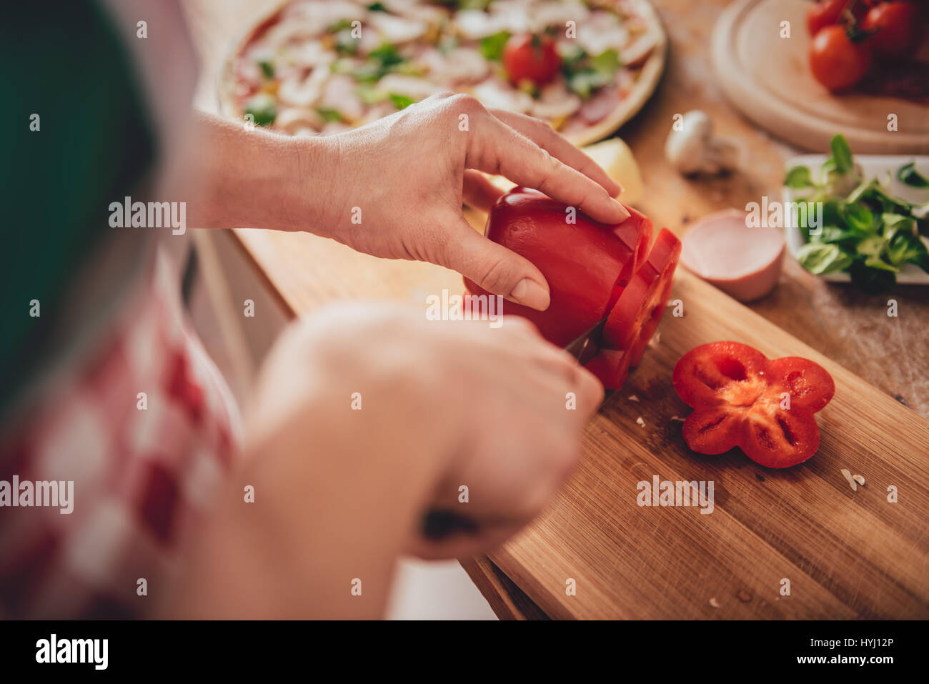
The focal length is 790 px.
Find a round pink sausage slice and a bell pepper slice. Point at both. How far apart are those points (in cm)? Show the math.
Round pink sausage slice: pixel (734, 254), depth: about 41.5 cm
Bell pepper slice: pixel (752, 403), depth: about 35.2 cm
Gap in the image plane: about 7.4 cm
Depth gap = 41.5 - 35.2 = 6.3 cm
Total distance = sqrt(gap in the image plane^2 + depth gap^2) = sqrt(7.4^2 + 6.3^2) = 9.7 cm
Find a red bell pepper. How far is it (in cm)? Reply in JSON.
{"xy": [589, 275], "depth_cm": 34.1}
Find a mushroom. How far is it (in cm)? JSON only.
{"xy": [699, 147], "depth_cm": 45.4}
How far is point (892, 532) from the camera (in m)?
0.326
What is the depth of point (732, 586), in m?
0.319
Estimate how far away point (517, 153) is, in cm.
34.0
